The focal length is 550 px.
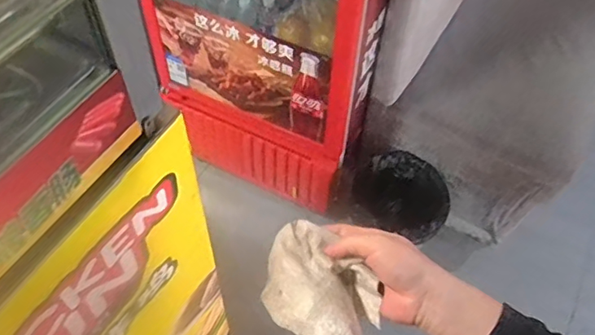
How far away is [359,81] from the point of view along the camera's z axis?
139.5cm

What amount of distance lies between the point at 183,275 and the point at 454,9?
98.3 centimetres

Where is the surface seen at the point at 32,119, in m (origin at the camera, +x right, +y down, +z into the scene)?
(-0.269, -0.049, 0.533)

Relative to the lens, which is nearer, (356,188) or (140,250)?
(140,250)

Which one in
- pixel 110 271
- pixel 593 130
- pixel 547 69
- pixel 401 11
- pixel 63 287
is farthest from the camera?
pixel 593 130

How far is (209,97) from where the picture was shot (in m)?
1.584

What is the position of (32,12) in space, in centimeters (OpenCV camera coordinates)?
(-26.8, -15.7, 53.6)

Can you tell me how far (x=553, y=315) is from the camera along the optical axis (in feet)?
5.531

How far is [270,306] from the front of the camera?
1.866 ft

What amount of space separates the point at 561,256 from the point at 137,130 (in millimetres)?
1446

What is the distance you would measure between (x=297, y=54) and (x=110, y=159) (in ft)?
2.529

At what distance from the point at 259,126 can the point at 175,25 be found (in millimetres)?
357

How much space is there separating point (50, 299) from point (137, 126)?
227 millimetres

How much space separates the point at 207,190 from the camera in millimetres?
1797

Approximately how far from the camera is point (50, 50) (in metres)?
0.569

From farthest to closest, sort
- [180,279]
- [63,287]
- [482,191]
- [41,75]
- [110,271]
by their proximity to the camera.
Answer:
1. [482,191]
2. [180,279]
3. [110,271]
4. [63,287]
5. [41,75]

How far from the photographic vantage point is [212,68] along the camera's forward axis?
1.493m

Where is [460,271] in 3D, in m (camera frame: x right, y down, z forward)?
(0.497, 0.322, 1.724)

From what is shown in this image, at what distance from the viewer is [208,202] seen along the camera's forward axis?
1801mm

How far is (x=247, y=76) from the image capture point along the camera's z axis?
1.447 m

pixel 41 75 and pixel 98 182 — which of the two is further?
pixel 98 182

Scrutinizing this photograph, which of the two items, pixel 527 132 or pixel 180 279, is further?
pixel 527 132

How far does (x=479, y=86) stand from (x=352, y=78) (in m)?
0.368
